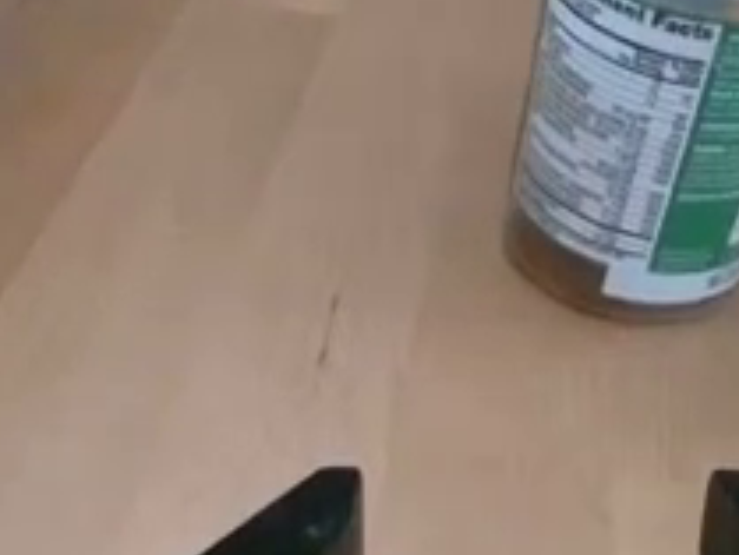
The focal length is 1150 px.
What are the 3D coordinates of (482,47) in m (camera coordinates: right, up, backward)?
(0.036, 0.071, -0.361)

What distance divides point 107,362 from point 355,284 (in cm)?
6.1

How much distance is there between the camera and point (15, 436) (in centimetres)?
23.2

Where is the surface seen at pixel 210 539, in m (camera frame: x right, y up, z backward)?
(-0.030, -0.050, -0.217)

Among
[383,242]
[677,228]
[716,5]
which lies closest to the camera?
[716,5]

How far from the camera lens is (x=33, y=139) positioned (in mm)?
308

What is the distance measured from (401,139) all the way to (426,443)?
110 mm

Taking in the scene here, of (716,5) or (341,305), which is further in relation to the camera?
(341,305)

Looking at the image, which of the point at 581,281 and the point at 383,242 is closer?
the point at 581,281

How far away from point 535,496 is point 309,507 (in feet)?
0.465

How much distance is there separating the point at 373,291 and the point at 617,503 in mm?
79

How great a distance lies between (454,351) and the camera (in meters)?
0.260

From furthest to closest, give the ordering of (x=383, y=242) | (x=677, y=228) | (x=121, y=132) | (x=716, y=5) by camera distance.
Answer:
(x=121, y=132), (x=383, y=242), (x=677, y=228), (x=716, y=5)

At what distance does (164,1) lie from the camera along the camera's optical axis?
367 mm

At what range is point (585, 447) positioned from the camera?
241 millimetres

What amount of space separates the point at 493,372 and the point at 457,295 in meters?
0.026

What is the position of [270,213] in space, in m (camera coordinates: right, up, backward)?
(-0.025, 0.016, -0.292)

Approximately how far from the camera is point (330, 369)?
0.253m

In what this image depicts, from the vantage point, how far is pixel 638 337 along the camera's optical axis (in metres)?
0.268

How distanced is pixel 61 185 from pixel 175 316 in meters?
0.056

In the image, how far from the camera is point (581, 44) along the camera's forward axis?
235mm

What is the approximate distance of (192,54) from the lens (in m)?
0.345

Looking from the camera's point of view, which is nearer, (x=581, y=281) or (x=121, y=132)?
(x=581, y=281)
